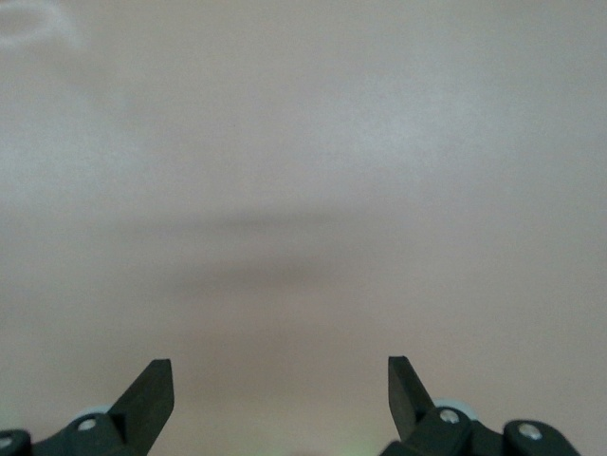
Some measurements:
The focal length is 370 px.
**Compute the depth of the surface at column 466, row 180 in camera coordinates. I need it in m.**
0.604 m

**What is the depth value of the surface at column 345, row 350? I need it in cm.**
67.2 cm

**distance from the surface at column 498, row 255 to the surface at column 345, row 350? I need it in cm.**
31.4 cm

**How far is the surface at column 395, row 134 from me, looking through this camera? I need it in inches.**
23.8 in

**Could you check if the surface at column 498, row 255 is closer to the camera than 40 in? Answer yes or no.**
yes

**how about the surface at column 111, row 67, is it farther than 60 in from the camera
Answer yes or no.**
no

